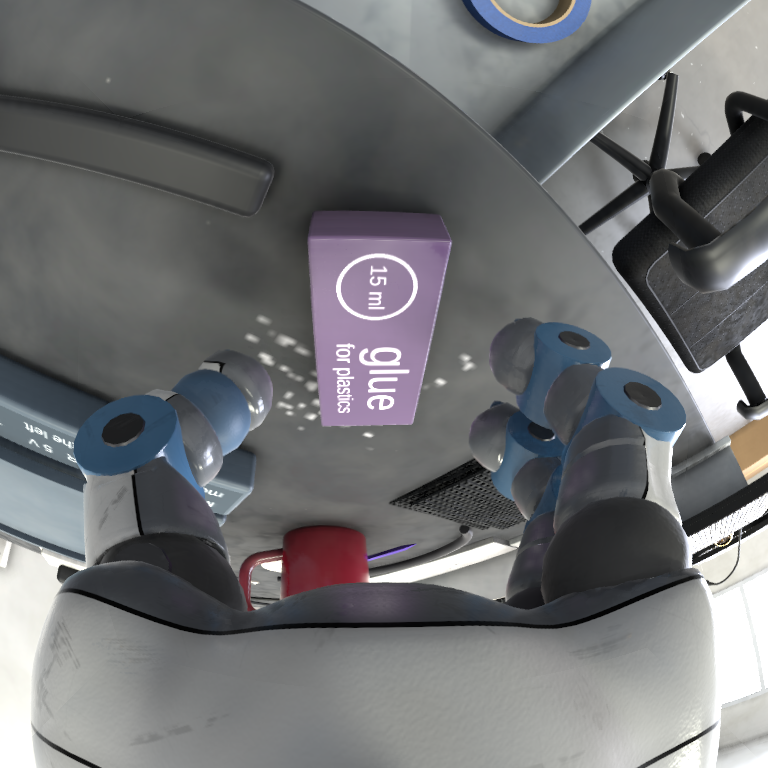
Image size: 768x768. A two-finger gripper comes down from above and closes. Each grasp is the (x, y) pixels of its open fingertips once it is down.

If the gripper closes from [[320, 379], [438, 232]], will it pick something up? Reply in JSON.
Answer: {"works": false, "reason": "too_narrow"}

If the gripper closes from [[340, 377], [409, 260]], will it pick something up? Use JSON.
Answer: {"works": false, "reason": "too_narrow"}

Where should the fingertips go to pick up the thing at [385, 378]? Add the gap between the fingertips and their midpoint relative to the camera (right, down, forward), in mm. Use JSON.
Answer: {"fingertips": [[286, 327], [452, 326]], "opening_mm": 62, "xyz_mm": [-5, -21, 143]}

